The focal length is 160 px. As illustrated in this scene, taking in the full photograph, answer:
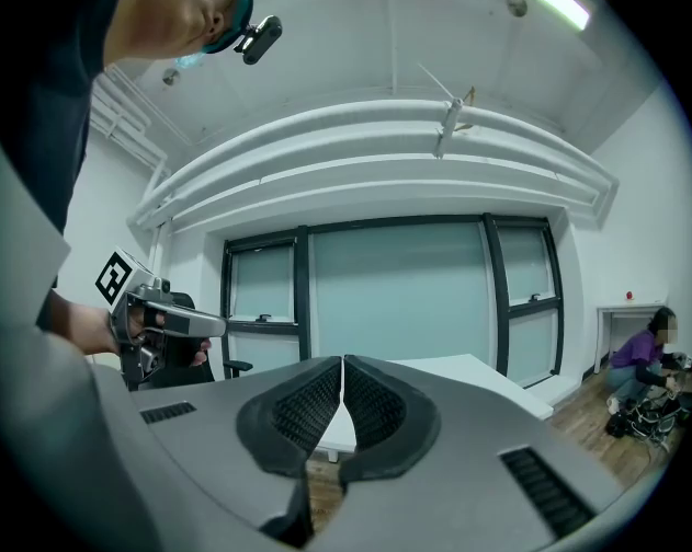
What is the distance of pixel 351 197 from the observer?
1157mm

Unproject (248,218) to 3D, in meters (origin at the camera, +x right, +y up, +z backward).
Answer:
(-0.847, 0.498, -1.276)

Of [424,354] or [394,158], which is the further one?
[424,354]

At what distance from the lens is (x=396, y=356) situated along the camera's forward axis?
4.243 feet

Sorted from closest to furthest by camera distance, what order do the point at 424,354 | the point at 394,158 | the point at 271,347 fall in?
the point at 394,158 < the point at 424,354 < the point at 271,347

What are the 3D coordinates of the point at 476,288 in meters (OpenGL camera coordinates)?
(1.159, -0.114, -1.250)

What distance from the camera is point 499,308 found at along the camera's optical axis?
1.126 meters

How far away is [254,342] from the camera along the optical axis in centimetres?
148.7

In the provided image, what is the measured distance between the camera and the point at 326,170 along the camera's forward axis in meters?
1.099

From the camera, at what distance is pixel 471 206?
1.143 metres

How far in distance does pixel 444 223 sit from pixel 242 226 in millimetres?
1866

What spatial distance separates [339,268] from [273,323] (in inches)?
31.47

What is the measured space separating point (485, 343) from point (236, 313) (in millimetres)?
2472

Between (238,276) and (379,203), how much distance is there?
1.599 m

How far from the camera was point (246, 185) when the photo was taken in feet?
3.835

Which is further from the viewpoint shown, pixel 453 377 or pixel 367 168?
pixel 367 168

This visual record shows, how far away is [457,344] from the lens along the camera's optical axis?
1219 mm

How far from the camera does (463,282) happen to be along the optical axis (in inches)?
50.38

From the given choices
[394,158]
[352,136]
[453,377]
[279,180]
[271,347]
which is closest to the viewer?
[453,377]

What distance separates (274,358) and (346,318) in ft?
2.660

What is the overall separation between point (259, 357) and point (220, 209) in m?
1.520

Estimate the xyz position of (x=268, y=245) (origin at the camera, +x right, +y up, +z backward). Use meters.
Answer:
(-0.772, 0.299, -1.543)

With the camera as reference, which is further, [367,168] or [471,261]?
[471,261]
